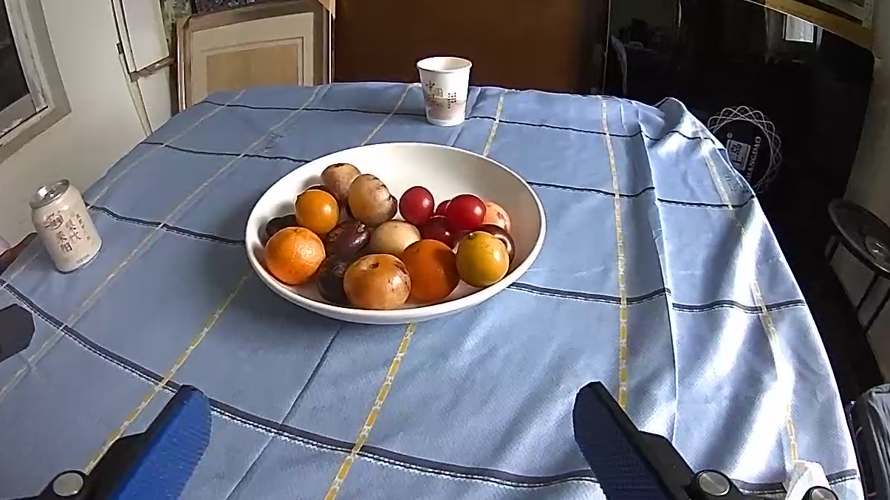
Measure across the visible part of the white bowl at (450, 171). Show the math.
True size ≈ 25.2 cm
Edges: (245, 242), (545, 223)
Size in pixels = √((545 − 245)² + (242 − 223)²) = 301 px
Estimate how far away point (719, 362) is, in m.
0.269
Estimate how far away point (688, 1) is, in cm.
90.3
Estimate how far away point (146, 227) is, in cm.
46.8
